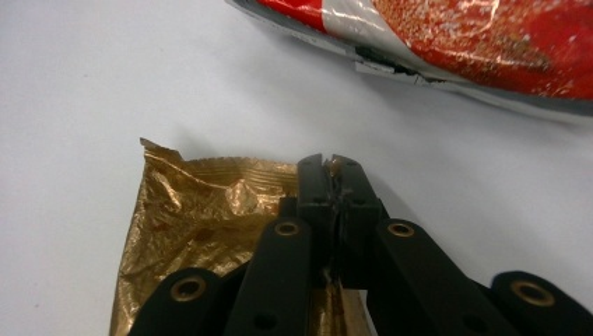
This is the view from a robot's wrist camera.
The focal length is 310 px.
the crumpled gold foil packet seen at (189, 224) range from camera (centimetres): 8.7
further back: pixel (494, 217) or pixel (251, 55): pixel (251, 55)
lens-to-pixel (97, 227) distance (centimetres): 12.1
pixel (106, 60) z distance from camera (centimetres): 14.4
pixel (544, 17) depth estimate (centimetres): 8.7
sensor-to-pixel (203, 224) distance (centimetres): 8.8
